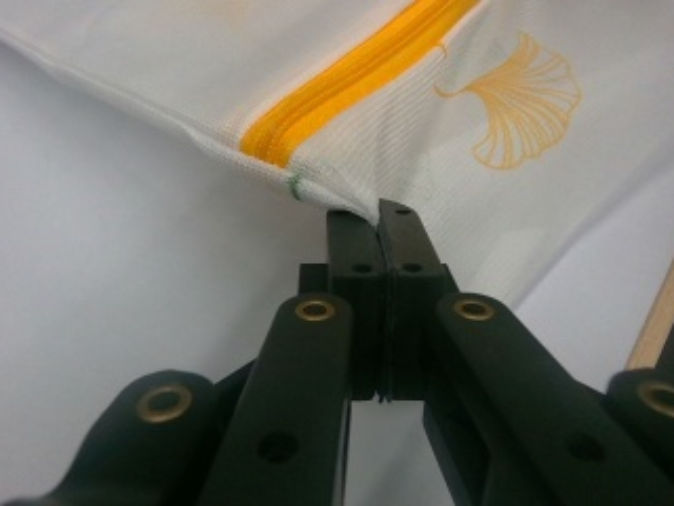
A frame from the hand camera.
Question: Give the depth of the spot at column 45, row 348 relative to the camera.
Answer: 0.111 m.

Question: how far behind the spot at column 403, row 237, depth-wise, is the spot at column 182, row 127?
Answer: 0.043 m.

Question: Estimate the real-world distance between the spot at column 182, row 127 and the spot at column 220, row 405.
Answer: 0.102 m.

